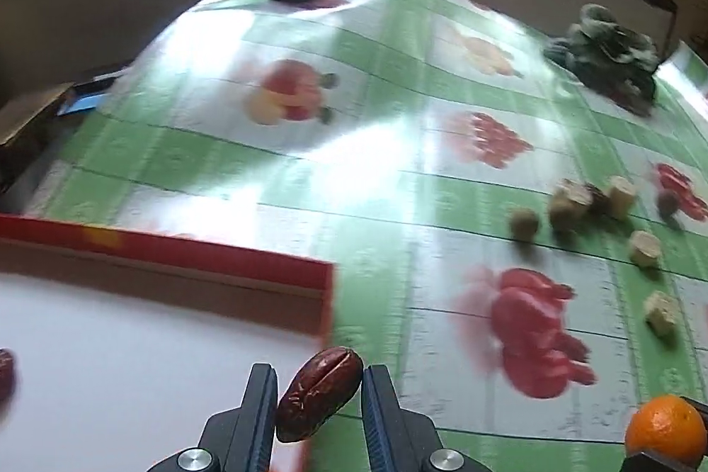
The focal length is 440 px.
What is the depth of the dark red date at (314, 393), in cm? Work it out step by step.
Actual size ≈ 1.5 cm
Opposite edges: (295, 374), (335, 414)
Size in the image = √((335 - 295)² + (414 - 374)²) = 57 px
Depth = focal length · actual size / size in the image = 440 · 1.5 / 57 = 11.6 cm
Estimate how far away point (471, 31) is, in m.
0.488
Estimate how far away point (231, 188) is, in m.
0.303
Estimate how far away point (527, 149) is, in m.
0.342
